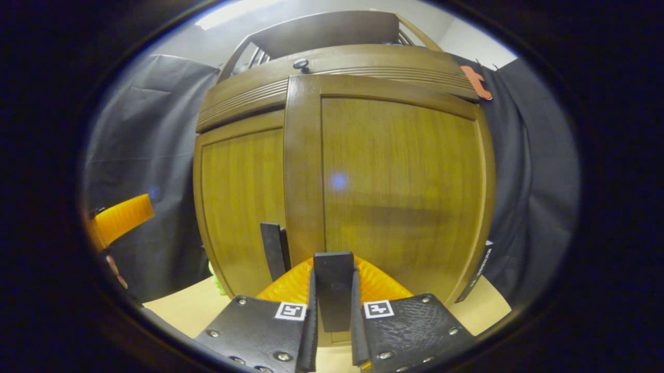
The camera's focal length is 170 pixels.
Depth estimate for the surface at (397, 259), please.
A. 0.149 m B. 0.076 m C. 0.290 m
A. 0.149 m
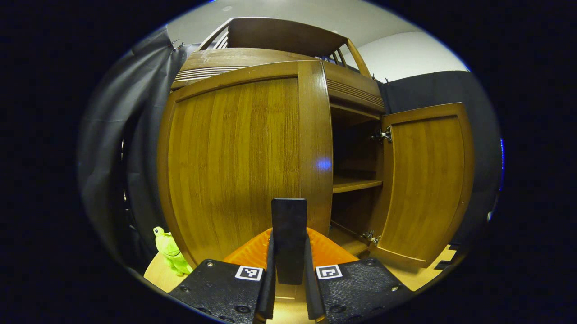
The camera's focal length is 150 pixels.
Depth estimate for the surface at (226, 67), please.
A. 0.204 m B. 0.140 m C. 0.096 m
A. 0.204 m
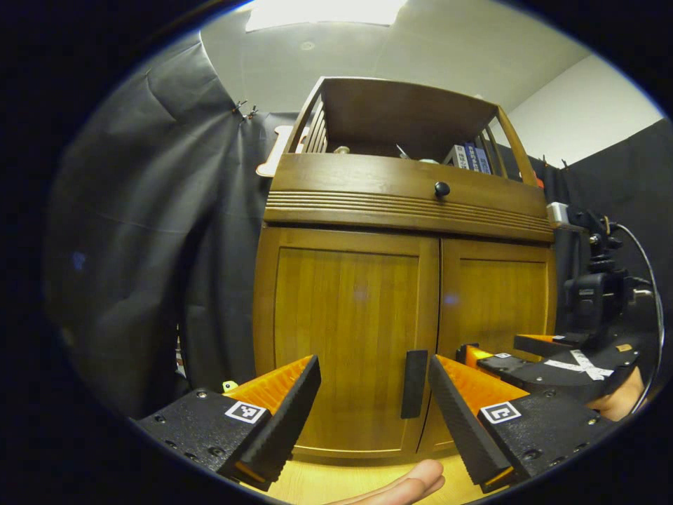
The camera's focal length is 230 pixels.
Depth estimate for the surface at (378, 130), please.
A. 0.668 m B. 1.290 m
A. 0.668 m
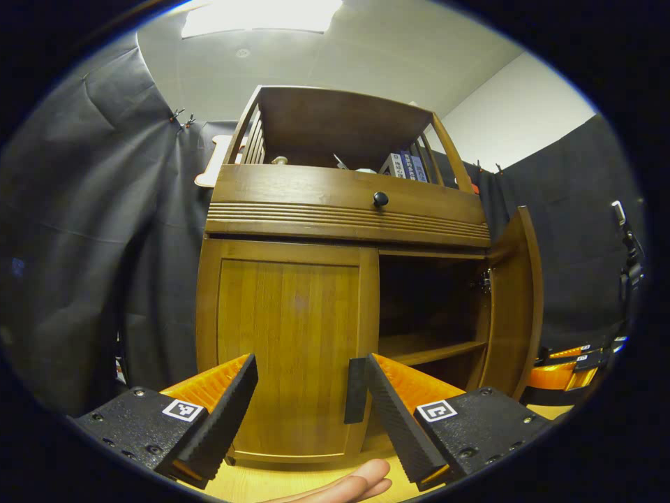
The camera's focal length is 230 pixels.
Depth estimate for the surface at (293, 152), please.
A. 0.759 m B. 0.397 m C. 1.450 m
A. 0.759 m
